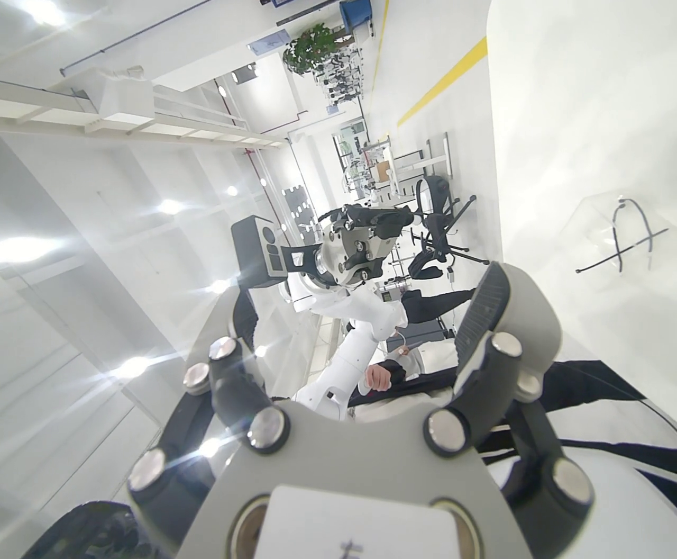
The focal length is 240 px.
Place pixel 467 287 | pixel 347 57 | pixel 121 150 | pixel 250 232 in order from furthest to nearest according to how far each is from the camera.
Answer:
pixel 347 57
pixel 121 150
pixel 467 287
pixel 250 232

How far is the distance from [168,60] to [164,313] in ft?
13.846

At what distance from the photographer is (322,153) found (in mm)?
6898

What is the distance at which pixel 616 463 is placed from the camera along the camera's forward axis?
0.356 m

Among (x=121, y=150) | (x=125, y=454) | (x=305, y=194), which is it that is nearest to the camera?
(x=125, y=454)

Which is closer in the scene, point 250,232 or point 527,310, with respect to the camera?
point 527,310

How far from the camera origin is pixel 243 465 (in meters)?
0.054

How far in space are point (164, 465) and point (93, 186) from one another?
5.588m

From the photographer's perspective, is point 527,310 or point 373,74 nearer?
point 527,310

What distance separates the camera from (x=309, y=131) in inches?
268.76

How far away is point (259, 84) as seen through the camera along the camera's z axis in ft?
19.953

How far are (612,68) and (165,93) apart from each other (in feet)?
21.143

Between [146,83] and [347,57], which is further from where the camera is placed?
[347,57]

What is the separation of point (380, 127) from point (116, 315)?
256.68 inches

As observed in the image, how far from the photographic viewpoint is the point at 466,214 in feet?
8.379

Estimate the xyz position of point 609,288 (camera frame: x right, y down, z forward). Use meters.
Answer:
(0.350, 0.037, 0.329)

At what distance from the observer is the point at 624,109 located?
25.5cm

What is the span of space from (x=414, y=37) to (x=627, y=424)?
145.30 inches

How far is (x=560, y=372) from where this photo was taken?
2.968 feet

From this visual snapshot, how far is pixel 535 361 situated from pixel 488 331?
1.6cm

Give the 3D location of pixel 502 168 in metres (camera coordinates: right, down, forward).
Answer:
(0.312, -0.201, 0.510)

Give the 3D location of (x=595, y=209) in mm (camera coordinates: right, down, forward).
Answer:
(322, -70, 320)

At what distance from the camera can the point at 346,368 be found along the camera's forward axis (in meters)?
0.581
